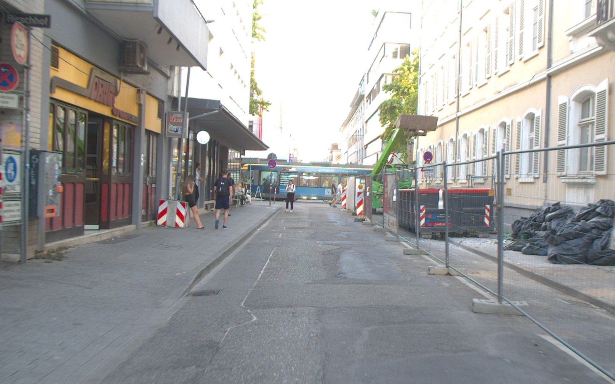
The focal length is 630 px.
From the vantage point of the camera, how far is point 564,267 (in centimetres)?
1253

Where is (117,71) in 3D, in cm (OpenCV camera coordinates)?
(-437, -266, 1459)

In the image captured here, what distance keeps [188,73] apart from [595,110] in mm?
12856

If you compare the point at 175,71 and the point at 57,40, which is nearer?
the point at 57,40

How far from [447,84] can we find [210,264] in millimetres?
24087

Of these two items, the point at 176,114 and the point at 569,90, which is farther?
the point at 176,114

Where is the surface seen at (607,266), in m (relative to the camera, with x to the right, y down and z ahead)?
(6.08, 1.45, 12.49)

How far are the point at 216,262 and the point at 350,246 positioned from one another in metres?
4.79

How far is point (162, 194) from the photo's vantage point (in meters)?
19.2

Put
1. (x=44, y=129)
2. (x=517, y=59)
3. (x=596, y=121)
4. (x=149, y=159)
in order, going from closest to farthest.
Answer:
(x=44, y=129) → (x=596, y=121) → (x=149, y=159) → (x=517, y=59)

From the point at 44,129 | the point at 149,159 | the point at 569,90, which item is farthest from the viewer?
the point at 149,159

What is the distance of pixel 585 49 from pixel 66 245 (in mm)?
13294

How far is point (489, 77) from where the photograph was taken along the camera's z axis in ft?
82.2

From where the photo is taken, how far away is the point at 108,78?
13796 millimetres

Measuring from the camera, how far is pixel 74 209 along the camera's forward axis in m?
12.5

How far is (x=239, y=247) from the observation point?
15.9 metres

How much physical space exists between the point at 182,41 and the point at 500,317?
385 inches

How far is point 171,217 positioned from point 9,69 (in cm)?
939

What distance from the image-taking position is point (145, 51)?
49.5 ft

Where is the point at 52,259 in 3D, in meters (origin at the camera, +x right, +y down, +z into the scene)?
(-4.30, 1.08, 10.74)

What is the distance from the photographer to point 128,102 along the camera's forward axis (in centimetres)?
1578

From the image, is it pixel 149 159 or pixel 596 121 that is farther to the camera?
pixel 149 159

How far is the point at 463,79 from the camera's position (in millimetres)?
29435
